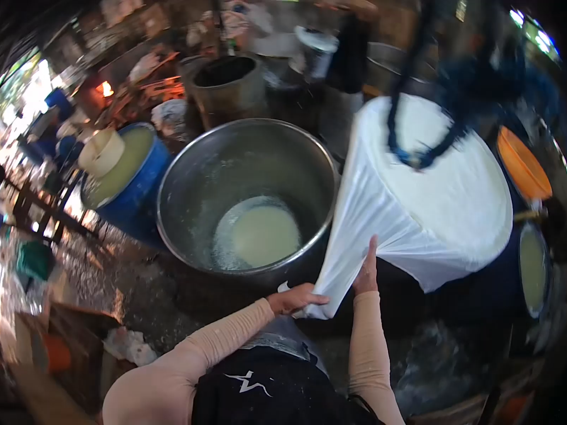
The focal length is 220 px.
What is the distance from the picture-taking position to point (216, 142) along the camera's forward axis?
113.8 cm

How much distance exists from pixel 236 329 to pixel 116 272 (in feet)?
5.852

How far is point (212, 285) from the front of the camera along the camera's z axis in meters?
1.340

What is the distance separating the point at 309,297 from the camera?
0.486 meters

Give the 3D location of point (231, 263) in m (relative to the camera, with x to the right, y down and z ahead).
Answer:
(-0.361, 0.357, 1.459)

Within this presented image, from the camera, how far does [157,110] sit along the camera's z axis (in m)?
1.693

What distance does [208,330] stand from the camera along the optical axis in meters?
0.384

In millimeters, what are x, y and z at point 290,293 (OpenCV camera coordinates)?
(20, 194, 499)

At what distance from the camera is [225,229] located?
1578mm

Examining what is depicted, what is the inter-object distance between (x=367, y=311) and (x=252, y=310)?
0.267 m

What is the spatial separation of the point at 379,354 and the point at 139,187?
108.4cm

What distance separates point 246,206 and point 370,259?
4.114 ft

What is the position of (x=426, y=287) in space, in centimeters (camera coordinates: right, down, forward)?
(59.8, 30.0, 71.8)

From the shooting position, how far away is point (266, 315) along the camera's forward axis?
1.502 ft

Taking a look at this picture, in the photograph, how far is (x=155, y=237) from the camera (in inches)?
47.39

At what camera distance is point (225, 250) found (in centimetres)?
154.4
